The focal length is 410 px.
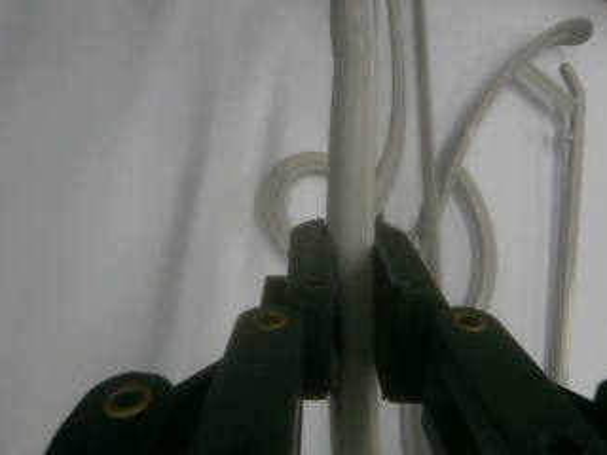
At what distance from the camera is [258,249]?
195mm

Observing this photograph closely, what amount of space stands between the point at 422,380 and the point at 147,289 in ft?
0.436

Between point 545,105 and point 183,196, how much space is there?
0.256 m

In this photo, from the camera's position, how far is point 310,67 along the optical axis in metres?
0.234

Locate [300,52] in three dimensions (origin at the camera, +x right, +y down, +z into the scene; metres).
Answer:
(-0.002, -0.100, 0.235)

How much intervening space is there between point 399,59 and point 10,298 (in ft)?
0.785

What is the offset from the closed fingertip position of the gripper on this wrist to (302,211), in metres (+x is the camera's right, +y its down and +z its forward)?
(-0.010, -0.015, 0.095)

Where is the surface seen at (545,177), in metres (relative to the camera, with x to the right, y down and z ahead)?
(0.158, -0.033, 0.268)

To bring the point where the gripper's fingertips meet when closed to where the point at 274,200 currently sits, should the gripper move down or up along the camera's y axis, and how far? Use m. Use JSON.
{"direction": "up", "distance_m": 0.020}

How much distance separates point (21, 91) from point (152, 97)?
0.055m

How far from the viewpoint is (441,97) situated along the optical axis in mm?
259

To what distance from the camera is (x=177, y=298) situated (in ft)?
0.584

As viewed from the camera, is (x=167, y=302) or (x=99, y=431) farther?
(x=167, y=302)

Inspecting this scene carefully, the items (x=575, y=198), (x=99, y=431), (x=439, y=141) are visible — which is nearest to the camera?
(x=99, y=431)

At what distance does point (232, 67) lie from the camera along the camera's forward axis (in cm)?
21.9

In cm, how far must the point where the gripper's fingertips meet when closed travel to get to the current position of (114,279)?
10.8

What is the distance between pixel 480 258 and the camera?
0.761ft

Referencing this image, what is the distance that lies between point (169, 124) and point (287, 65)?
0.247 feet

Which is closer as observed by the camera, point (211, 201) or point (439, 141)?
point (211, 201)

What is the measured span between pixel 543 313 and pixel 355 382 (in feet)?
0.635

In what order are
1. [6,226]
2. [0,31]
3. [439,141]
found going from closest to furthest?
[6,226]
[0,31]
[439,141]

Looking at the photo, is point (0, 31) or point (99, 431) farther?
point (0, 31)

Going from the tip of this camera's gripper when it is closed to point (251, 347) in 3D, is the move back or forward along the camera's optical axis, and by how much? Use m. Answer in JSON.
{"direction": "back", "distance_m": 0.049}

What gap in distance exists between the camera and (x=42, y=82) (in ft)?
0.611

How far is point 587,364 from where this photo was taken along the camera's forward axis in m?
0.235

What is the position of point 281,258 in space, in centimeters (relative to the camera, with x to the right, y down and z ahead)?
(-1.0, 1.5, 19.7)

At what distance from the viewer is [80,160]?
18.2 cm
